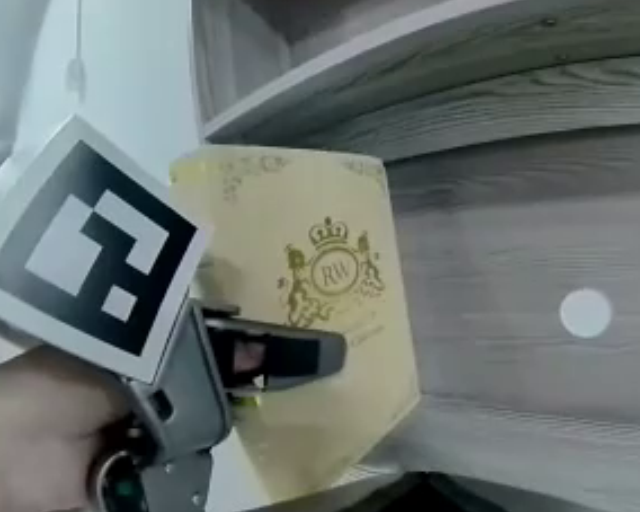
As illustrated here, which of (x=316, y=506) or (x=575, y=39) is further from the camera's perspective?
(x=575, y=39)

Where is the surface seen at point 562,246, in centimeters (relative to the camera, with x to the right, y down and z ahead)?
(20.6, -1.3, 24.5)

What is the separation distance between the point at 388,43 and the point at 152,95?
0.644 metres

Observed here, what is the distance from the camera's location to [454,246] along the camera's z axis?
31.9 centimetres

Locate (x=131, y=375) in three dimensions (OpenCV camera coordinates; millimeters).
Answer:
(-63, 36, 108)

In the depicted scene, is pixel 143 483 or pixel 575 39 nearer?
pixel 143 483

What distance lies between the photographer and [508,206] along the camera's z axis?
27.4 centimetres

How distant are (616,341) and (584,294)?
0.056 metres

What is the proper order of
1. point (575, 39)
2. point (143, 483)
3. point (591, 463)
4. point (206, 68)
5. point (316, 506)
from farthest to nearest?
point (206, 68) → point (591, 463) → point (575, 39) → point (143, 483) → point (316, 506)

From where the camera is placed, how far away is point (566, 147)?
0.228m

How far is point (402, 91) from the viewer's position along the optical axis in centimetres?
27.4

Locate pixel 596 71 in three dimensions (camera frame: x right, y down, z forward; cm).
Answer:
(18.7, -14.7, 18.2)

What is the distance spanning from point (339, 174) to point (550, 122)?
16.9cm

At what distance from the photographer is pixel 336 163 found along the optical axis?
246mm

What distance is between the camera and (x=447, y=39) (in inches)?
7.08

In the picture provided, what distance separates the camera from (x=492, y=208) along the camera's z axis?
0.284 m

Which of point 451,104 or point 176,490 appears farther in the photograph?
point 451,104

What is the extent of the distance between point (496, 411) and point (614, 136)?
0.962 ft

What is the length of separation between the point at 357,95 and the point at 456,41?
11.0 cm

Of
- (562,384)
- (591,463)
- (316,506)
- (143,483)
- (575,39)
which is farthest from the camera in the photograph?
(562,384)

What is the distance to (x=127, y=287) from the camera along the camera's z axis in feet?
0.372

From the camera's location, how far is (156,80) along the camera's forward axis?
65.8 centimetres

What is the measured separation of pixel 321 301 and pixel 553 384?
0.818 feet
